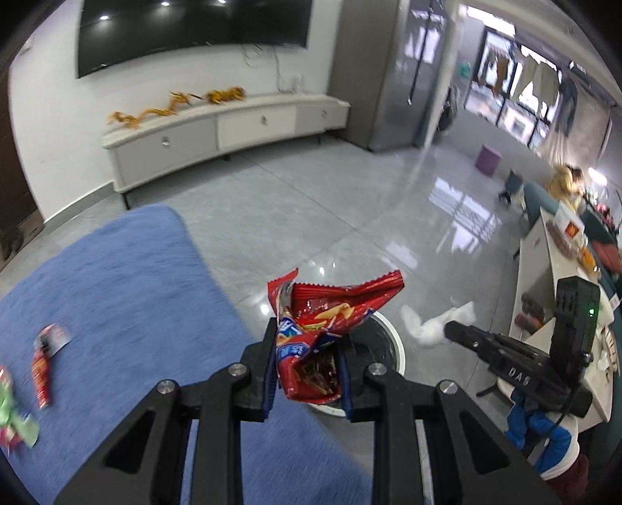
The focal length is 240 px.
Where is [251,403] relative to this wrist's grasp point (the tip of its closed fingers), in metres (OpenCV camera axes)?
(-0.018, 0.012, -0.064)

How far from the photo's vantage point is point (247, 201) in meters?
1.169

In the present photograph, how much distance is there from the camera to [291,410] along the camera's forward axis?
191 millimetres

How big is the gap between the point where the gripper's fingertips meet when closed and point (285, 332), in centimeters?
3.3

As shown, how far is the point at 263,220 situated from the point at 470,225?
1.382 m

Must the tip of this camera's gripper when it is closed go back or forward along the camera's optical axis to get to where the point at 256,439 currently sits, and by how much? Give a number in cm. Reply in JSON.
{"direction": "forward", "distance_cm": 3.3}

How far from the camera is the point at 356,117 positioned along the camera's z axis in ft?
5.784

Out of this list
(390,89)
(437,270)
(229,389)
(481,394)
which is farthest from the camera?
(390,89)

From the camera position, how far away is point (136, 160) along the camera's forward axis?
90.3 centimetres

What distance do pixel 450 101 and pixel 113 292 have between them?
3.469m

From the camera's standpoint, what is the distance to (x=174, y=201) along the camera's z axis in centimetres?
110.7

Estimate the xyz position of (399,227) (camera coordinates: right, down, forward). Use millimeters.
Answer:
(485, -178, 1196)

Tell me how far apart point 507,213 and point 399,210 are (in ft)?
4.906

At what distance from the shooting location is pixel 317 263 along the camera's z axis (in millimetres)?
948

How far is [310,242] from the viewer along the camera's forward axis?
102.5cm

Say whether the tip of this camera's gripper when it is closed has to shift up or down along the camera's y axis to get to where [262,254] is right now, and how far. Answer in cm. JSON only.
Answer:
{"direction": "up", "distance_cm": 6.3}

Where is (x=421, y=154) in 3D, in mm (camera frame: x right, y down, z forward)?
(1237, -1170, 2202)

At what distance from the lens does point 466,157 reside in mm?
2736

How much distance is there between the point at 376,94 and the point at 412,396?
204.8 cm

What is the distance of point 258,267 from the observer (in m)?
0.894

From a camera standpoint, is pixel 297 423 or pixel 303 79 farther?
pixel 303 79

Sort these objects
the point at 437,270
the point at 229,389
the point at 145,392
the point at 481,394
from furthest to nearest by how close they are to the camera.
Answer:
the point at 437,270
the point at 481,394
the point at 145,392
the point at 229,389

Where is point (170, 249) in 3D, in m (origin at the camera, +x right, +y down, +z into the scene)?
(-0.188, -0.015, 0.287)

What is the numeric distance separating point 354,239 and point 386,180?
2.490ft

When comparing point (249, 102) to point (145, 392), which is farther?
point (249, 102)

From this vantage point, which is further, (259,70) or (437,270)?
(259,70)
